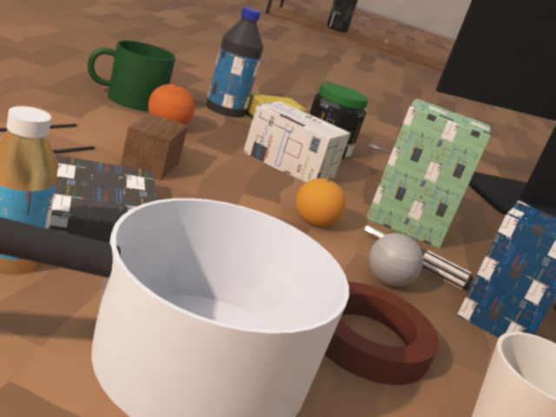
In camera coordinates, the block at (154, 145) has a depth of 0.733 m.
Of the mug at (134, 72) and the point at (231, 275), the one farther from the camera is the mug at (134, 72).
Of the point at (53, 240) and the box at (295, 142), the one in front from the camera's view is the point at (53, 240).
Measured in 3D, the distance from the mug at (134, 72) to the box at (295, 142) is 0.265 m.
